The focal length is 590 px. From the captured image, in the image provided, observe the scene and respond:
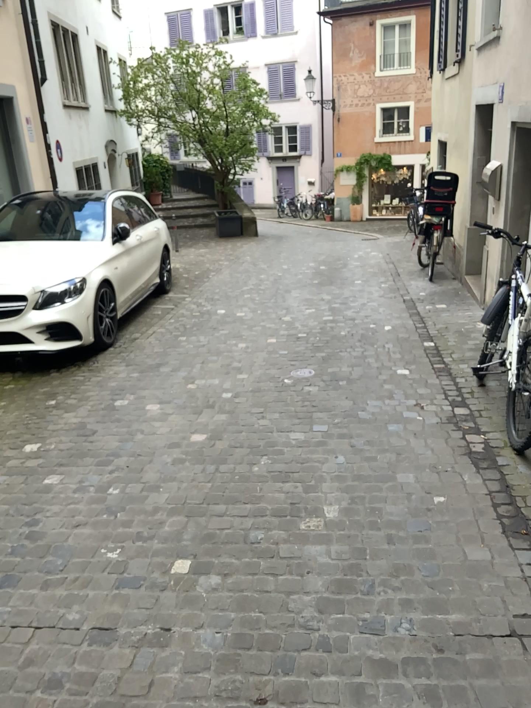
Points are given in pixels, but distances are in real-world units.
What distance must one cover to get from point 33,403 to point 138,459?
143 centimetres

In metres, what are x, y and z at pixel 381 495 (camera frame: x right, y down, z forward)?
(0.57, 0.72, 2.86)

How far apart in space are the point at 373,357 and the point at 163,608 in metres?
3.16

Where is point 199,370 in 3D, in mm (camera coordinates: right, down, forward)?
(-534, 200, 4852)

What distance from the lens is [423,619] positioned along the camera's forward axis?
2059mm

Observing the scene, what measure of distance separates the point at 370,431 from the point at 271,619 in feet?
5.38

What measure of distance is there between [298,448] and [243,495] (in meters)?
0.58

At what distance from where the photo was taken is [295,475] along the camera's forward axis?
3.10 m

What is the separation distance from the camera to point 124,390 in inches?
178

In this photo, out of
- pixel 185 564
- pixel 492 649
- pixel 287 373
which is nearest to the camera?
pixel 492 649

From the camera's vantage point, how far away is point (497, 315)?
11.9 feet

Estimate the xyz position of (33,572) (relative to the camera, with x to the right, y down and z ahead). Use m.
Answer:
(-0.96, 0.93, 2.45)

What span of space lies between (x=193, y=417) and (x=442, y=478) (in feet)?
5.53

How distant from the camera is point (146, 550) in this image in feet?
8.36

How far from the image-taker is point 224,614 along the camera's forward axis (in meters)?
2.14

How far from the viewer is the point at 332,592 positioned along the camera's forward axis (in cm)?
222

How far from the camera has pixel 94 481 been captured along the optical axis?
3172 mm

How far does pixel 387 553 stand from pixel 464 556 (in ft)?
1.00

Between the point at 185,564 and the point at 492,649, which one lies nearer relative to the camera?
the point at 492,649

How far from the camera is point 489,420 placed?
140 inches

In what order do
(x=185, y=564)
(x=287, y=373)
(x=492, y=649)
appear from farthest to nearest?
(x=287, y=373) > (x=185, y=564) > (x=492, y=649)

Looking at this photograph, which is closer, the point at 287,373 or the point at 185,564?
the point at 185,564

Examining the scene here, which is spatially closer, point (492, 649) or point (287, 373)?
point (492, 649)
